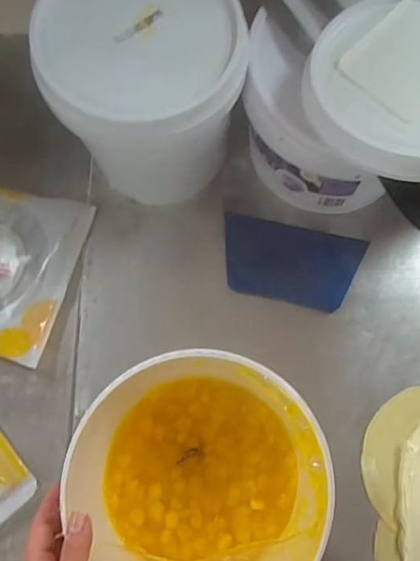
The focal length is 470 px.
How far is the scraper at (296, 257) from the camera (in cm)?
58.9
